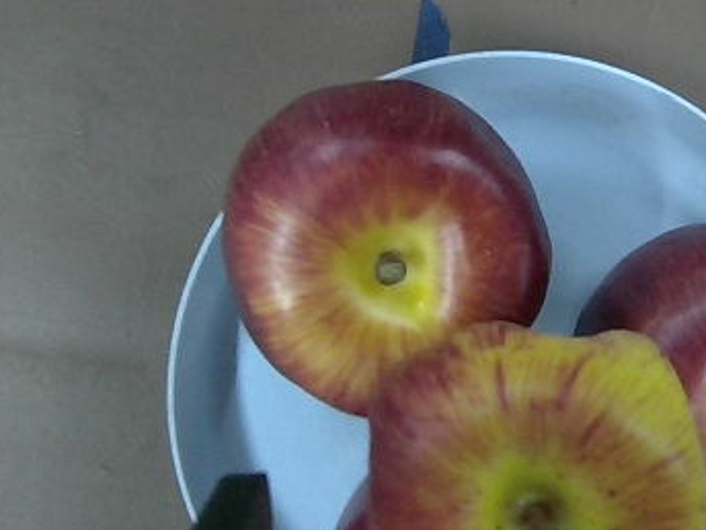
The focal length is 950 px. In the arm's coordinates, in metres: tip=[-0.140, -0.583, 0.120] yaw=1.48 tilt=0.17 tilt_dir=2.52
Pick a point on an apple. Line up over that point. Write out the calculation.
Apple: pixel (384, 229)
Where the gripper would land: (557, 494)
Error right in the image ~ -0.030 m
Error up in the image ~ 0.043 m
Image right, in the arm's axes = (cos(yaw), sin(yaw)) = (cos(1.48), sin(1.48)) = (0.091, 0.996)
Image up, in the arm's axes = (-sin(yaw), cos(yaw)) = (-0.996, 0.091)
Move = error right * image right + error up * image up = -0.030 * (0.091, 0.996) + 0.043 * (-0.996, 0.091) = (-0.046, -0.026) m
Goal = tip + move = (-0.140, -0.583) + (-0.046, -0.026) = (-0.186, -0.609) m
Distance to move = sqrt((-0.046)**2 + (-0.026)**2) = 0.053 m
Already lined up (within 0.02 m)? 0.053 >= 0.02, so no
